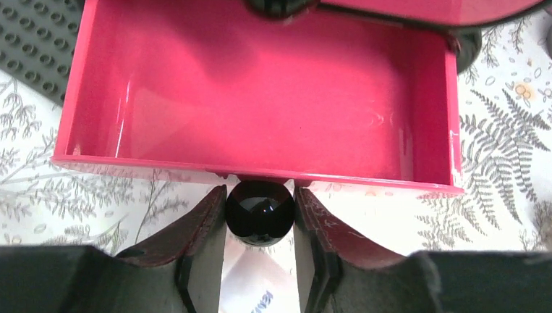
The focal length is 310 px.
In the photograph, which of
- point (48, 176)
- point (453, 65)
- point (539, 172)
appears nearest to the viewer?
point (453, 65)

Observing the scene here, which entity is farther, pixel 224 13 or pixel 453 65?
pixel 224 13

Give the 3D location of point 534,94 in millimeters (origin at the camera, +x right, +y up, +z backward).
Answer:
(220, 52, -266)

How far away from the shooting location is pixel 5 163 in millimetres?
219

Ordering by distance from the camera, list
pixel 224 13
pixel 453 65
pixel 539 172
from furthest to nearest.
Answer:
1. pixel 539 172
2. pixel 224 13
3. pixel 453 65

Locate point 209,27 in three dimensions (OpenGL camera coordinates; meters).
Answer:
(-0.034, 0.066, -0.158)

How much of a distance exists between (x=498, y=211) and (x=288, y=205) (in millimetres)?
202

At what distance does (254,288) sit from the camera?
0.176 meters

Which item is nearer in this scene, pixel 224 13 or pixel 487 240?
pixel 224 13

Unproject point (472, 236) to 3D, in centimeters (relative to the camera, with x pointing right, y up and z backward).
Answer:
(14.9, -6.0, -23.6)

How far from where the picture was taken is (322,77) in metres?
0.161

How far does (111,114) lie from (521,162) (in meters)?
0.297

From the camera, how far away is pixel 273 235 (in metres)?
0.130

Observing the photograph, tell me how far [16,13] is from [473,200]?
384mm

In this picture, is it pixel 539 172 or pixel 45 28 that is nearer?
pixel 45 28

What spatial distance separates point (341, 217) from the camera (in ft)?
0.758

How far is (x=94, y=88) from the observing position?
0.136 m

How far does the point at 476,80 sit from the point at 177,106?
0.248m

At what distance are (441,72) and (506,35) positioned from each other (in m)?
0.199

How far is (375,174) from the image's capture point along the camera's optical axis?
0.517ft

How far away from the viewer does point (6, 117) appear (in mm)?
226

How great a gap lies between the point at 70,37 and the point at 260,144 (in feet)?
0.631

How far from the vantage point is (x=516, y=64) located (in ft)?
0.888
